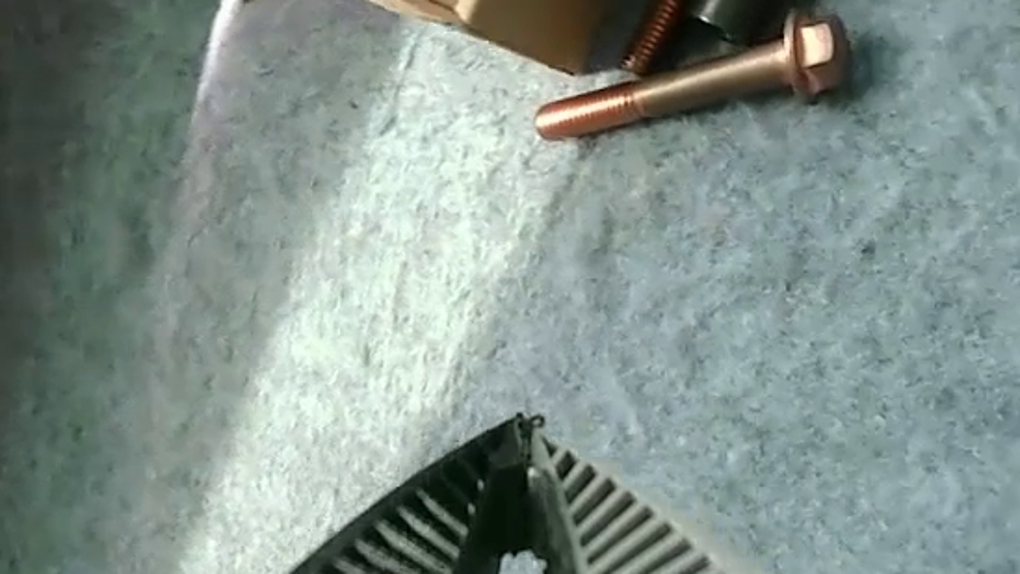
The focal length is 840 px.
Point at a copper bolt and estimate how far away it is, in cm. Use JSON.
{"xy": [807, 62], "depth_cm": 17.2}
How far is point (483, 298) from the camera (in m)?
0.23
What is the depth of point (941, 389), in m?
0.17
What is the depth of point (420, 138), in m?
0.24
